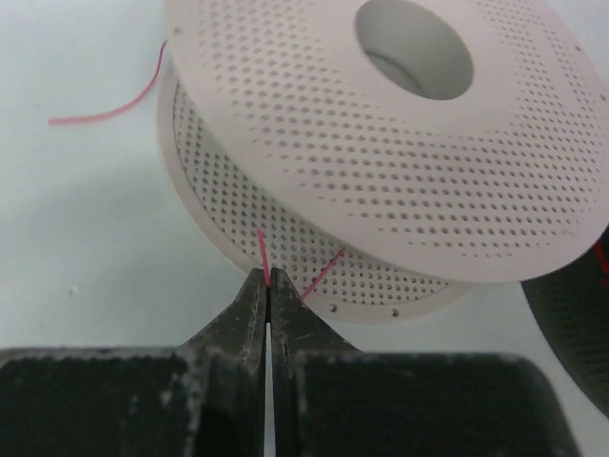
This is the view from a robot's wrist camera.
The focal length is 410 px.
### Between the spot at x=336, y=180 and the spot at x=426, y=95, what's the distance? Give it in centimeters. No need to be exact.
About 10 centimeters, straight-line.

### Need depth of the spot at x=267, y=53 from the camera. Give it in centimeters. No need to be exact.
I'd estimate 14 centimeters.

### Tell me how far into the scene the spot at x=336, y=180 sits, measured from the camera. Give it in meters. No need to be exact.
Its depth is about 0.13 meters.

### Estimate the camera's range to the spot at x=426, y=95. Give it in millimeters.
Roughly 203 millimeters from the viewpoint.

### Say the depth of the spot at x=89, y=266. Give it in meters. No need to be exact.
0.15 meters, roughly.

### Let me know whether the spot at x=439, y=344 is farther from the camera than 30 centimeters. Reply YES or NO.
NO

